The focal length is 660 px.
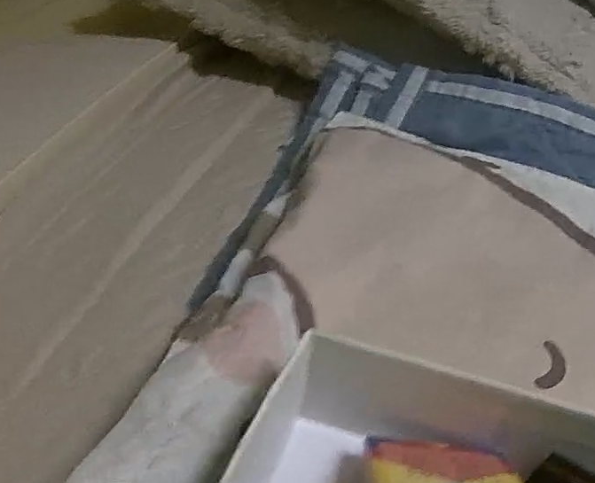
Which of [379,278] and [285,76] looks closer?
[379,278]

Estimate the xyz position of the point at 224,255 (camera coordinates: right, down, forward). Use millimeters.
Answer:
(-42, 8, 381)

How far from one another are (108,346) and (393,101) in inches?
11.16

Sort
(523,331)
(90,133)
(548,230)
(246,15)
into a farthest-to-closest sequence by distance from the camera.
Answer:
(246,15) → (90,133) → (548,230) → (523,331)

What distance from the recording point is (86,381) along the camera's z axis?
30.3 cm

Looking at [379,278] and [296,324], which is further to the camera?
[379,278]

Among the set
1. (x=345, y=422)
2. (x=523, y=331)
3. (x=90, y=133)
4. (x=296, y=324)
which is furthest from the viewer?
(x=90, y=133)

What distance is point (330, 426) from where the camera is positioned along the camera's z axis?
27.4 cm

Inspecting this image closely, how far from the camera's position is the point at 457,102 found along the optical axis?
1.568 ft

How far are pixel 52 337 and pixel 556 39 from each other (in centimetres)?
41.5

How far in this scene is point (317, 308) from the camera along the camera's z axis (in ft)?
1.033

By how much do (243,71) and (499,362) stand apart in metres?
0.365

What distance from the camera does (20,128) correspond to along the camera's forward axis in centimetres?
44.7

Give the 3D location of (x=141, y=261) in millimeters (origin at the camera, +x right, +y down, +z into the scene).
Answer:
(-90, 11, 376)

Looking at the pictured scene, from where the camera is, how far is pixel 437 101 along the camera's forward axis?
48.1cm

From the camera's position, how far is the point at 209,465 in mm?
231

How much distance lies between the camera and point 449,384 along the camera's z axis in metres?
0.251

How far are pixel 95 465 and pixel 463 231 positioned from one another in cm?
25.3

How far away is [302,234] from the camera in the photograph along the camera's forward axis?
34.1 centimetres

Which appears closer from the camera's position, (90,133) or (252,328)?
(252,328)

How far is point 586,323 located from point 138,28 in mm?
480

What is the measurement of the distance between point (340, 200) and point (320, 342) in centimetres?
13.0

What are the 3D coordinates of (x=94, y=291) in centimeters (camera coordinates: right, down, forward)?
(-11.1, 2.5, 35.2)
